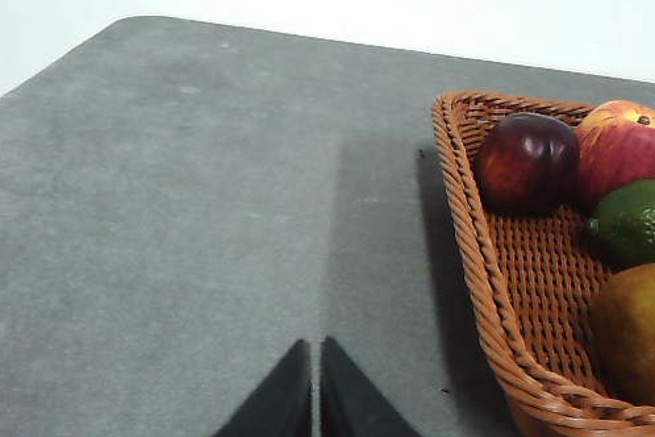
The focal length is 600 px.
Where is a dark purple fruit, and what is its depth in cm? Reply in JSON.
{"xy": [526, 163], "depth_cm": 36.0}
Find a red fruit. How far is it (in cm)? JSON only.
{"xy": [631, 148], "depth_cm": 35.8}
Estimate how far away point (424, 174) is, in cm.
44.5
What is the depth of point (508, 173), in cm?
36.5
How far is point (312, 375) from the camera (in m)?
0.269
